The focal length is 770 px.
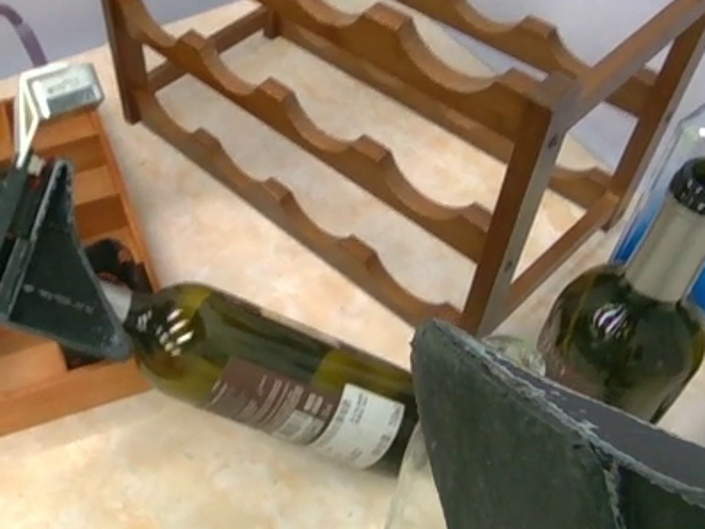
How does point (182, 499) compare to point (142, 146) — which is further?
point (142, 146)

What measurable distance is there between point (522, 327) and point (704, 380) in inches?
5.27

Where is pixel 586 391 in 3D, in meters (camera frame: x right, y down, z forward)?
(0.119, 0.066, 0.434)

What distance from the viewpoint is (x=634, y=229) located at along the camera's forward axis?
455 mm

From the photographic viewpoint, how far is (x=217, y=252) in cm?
67.9

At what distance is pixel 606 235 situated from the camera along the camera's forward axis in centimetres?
72.5

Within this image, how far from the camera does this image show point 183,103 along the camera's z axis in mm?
802

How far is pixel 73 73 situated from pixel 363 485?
13.53 inches

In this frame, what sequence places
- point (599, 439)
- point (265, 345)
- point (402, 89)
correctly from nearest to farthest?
1. point (599, 439)
2. point (265, 345)
3. point (402, 89)

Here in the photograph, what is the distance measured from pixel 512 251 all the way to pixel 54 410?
0.35 metres

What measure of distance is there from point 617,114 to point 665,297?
0.40 m

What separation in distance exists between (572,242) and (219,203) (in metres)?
0.31

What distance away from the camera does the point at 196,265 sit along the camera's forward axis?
0.67m

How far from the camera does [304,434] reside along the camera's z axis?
1.557 feet

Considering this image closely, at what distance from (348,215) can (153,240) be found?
0.18 m

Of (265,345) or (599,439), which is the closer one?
(599,439)

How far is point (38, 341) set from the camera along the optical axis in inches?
23.72

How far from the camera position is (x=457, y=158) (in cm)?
77.5

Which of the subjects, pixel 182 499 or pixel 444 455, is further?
pixel 182 499

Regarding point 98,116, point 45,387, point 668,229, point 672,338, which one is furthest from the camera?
point 98,116

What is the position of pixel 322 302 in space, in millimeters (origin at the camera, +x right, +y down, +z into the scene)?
(-28, 32, 655)

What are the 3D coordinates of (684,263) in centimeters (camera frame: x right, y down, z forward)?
(14.6, -0.1, 37.8)

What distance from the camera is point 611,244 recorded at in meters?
0.72
